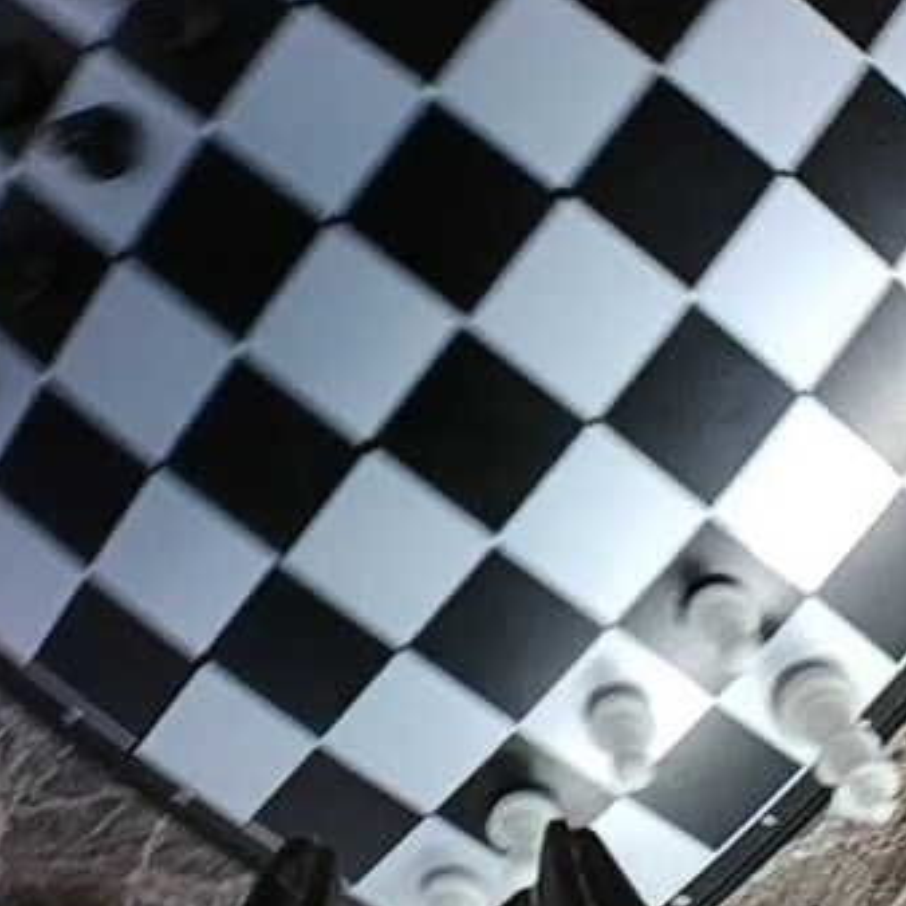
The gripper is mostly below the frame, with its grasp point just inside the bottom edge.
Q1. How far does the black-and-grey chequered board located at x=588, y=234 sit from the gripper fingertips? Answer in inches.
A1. 4.8 inches

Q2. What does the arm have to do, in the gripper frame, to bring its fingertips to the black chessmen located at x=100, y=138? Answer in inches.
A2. Left: 2.6 inches, up: 2.4 inches, forward: 4.5 inches

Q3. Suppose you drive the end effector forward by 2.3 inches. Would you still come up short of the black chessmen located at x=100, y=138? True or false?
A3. True

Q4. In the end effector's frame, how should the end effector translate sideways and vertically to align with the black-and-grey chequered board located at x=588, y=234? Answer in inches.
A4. Right: 1.2 inches, up: 1.7 inches

